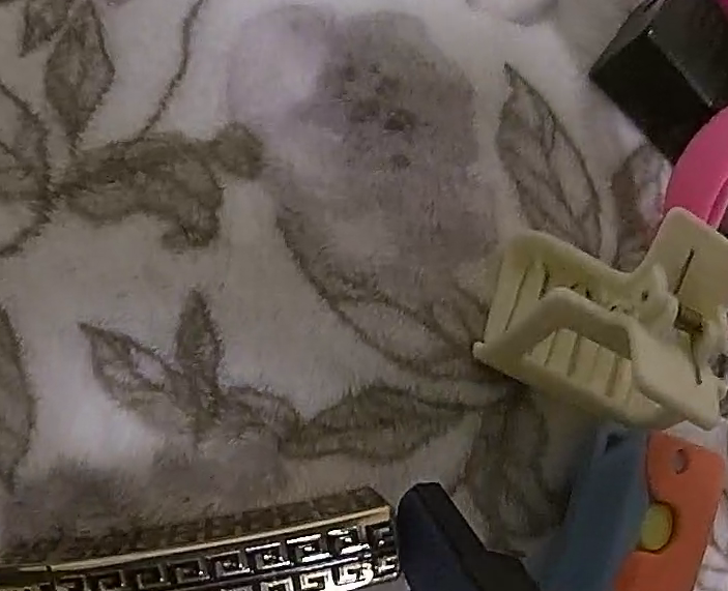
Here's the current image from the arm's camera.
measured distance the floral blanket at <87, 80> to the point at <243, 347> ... 0.074 metres
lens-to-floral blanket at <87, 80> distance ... 0.135 metres
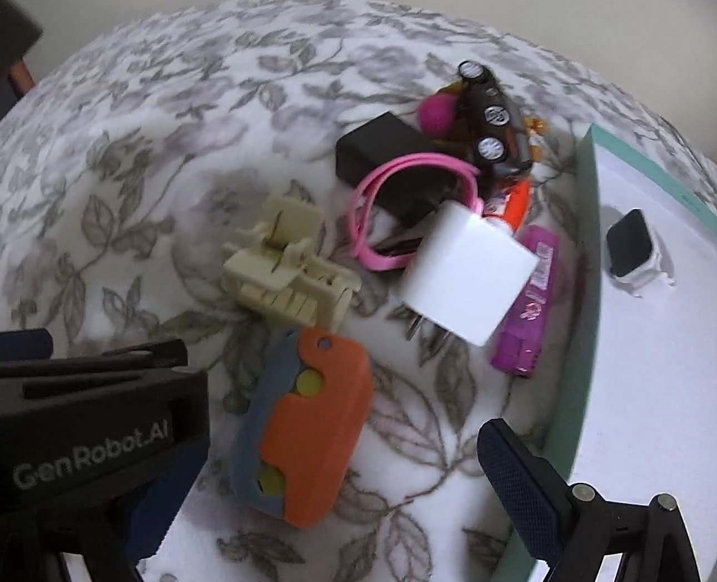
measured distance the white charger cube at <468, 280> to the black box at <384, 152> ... 0.076 metres
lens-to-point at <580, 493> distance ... 0.060 metres
